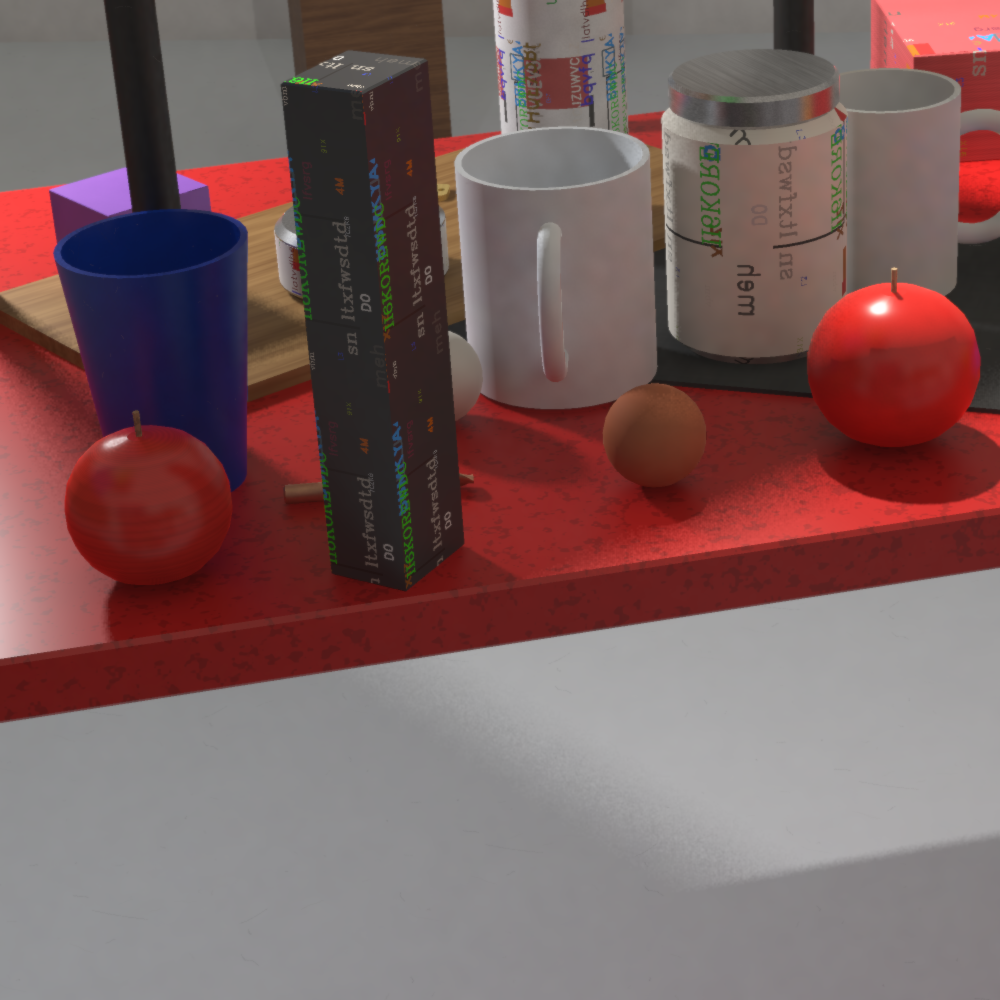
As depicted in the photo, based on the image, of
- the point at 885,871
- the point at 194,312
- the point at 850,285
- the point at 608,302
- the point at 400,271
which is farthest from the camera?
the point at 885,871

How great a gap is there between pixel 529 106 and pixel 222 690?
43.33 inches

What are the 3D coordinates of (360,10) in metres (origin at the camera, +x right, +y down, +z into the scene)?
(-0.190, -0.668, 3.338)

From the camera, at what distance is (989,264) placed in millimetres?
1210

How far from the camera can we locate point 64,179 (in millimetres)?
3568

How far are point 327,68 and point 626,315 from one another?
238mm

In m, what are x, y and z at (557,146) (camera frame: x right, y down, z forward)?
(0.026, -0.162, 1.119)

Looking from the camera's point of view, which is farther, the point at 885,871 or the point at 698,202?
the point at 885,871

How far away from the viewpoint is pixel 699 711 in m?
2.146

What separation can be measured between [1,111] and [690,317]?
295.8cm

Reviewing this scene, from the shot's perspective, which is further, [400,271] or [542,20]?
[542,20]

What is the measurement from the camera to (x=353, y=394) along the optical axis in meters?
0.919

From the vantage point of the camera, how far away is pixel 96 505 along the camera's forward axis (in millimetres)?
934

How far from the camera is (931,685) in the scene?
2.161m

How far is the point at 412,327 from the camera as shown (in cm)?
91.6

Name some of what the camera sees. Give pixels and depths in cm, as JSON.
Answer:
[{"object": "jar", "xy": [754, 202], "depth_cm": 107.7}, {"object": "box", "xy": [375, 313], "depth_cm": 89.7}]

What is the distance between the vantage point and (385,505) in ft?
3.065

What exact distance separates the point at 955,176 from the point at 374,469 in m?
0.377
